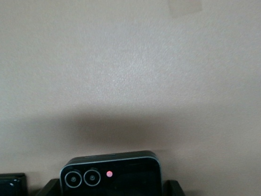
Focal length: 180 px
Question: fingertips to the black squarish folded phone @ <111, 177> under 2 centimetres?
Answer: no

